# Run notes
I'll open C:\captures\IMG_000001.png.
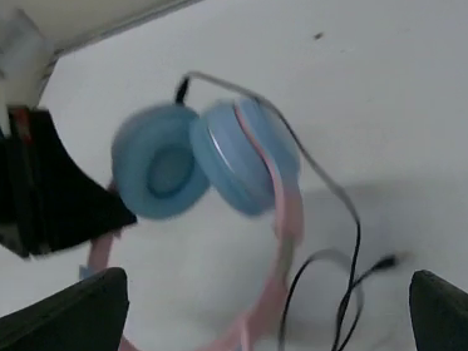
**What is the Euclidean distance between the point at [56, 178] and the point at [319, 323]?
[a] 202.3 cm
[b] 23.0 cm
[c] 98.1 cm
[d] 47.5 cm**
b

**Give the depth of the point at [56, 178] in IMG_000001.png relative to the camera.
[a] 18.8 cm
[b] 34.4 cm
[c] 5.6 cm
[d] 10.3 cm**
b

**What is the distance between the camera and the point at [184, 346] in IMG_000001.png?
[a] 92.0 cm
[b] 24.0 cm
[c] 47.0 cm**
c

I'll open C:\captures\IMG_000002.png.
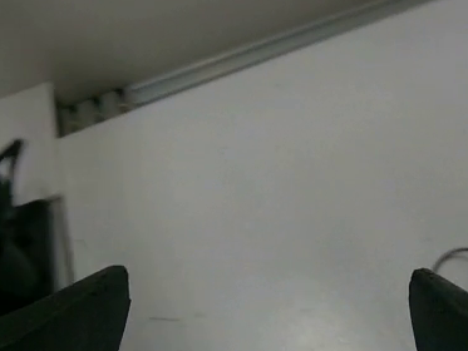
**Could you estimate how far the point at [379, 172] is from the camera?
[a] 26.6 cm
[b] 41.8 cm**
b

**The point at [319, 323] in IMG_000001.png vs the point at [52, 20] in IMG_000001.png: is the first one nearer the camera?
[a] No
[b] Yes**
b

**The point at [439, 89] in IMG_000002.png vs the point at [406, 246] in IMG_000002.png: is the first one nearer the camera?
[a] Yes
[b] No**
b

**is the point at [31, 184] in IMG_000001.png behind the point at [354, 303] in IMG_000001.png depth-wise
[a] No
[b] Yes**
a

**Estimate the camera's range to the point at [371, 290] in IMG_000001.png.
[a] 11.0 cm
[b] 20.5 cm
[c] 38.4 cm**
c

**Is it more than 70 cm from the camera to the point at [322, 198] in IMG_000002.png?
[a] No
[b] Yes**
a

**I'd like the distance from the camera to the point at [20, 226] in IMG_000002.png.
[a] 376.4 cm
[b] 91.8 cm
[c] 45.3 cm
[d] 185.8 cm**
c

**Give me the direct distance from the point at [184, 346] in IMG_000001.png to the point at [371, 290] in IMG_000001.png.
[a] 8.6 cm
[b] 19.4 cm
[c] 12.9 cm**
b

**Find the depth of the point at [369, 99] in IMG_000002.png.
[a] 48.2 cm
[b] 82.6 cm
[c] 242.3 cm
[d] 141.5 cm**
a

